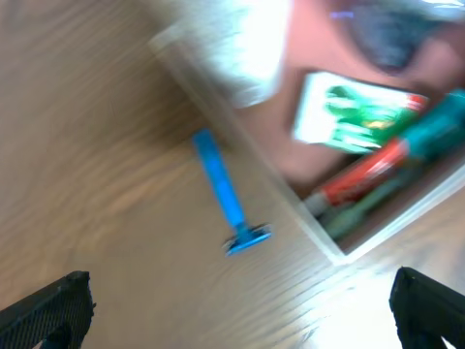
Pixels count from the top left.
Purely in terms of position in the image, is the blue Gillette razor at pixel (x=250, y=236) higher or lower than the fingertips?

higher

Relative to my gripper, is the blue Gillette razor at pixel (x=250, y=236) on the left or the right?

right

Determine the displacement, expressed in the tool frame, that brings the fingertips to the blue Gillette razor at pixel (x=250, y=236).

1.5 cm to the right / 10.2 cm down / 16.0 cm forward

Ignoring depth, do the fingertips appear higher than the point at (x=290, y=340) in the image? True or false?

true

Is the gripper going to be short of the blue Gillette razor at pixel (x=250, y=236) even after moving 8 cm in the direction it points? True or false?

true

